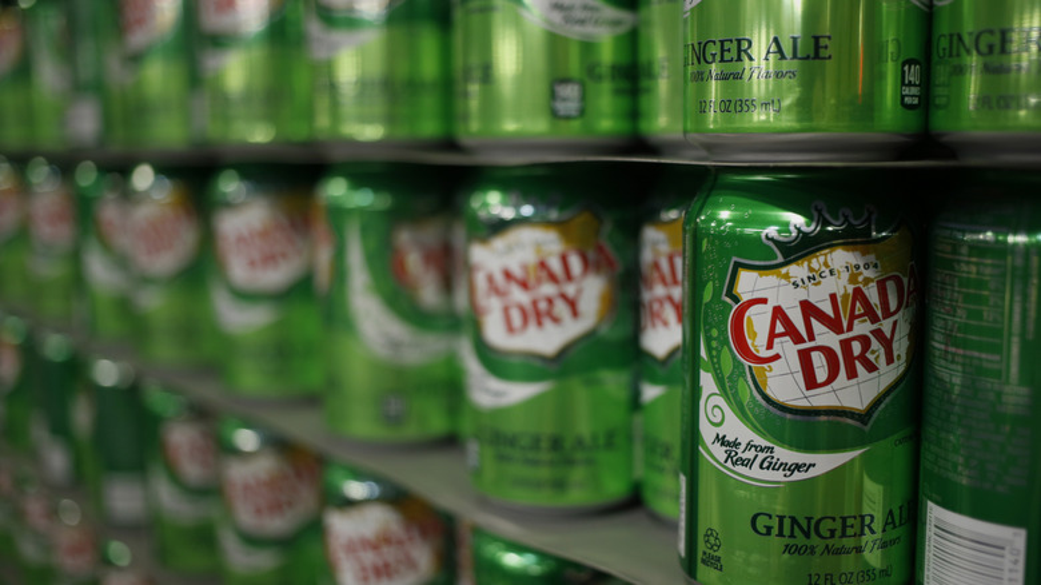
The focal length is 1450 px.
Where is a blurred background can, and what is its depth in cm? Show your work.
Pixel: (553, 335)
Endpoints: (550, 164), (553, 509)
Size in pixels = sqrt((553 - 550)^2 + (509 - 164)^2) = 345 px
Actual size: about 12.0 cm
Distance = focal length * actual size / size in pixels = 1450 * 12.0 / 345 = 50.4 cm
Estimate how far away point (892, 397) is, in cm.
41.8
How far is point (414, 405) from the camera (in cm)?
60.0
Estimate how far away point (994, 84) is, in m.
0.377
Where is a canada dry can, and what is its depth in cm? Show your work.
Pixel: (800, 382)
Endpoints: (796, 582), (800, 174)
Size in pixels = sqrt((800 - 796)^2 + (582 - 174)^2) = 408 px
Actual size: about 11.7 cm
Distance = focal length * actual size / size in pixels = 1450 * 11.7 / 408 = 41.6 cm
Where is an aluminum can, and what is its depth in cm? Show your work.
Pixel: (663, 337)
Endpoints: (655, 513), (669, 168)
Size in pixels = sqrt((669 - 655)^2 + (513 - 168)^2) = 345 px
Actual size: about 11.8 cm
Distance = focal length * actual size / size in pixels = 1450 * 11.8 / 345 = 49.6 cm
